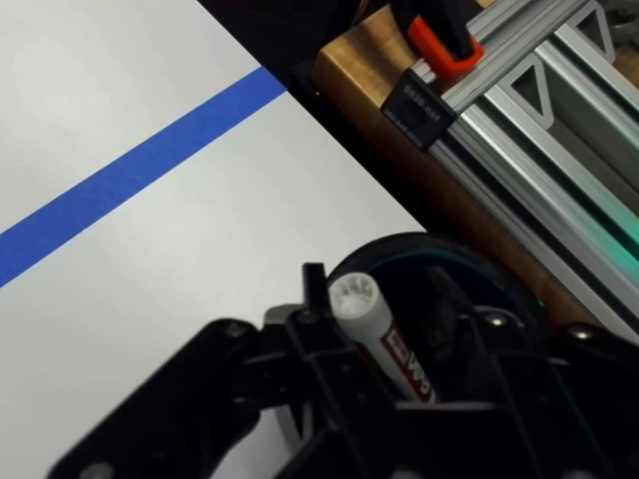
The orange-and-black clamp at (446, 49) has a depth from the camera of 26.4 centimeters.
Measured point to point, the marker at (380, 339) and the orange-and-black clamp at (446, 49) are 17.0 centimeters apart.
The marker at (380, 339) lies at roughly 17.2 centimeters from the camera.
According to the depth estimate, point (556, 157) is 27.3 centimeters from the camera.
